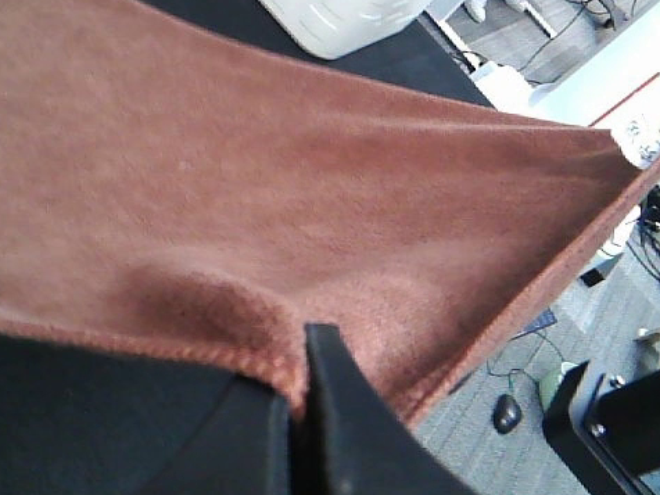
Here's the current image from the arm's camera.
Q1. From the camera, how far is the spot at (605, 461)? Report lengths in centimeters. Answer in JSON.
A1. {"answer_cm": 52.7}

Q2. Which is the far one, the spot at (444, 419) or the spot at (404, 487)? Answer in JSON.
A2. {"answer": "spot at (444, 419)"}

Q3. Range to the spot at (624, 363)? Report lengths in centimeters. Answer in JSON.
A3. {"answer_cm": 239.5}

Q4. Of the spot at (520, 388) and the spot at (325, 13), which one is farther from the camera? Answer in JSON.
A4. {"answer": "spot at (520, 388)"}

Q5. Need depth of the spot at (347, 10) from the camera. Report lengths in centimeters. Answer in JSON.
A5. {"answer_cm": 61.1}

Q6. Roughly how far is the spot at (347, 10) from the spot at (605, 461) in the actual scene? Report lengths in centimeters. Answer in JSON.
A6. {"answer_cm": 42.1}

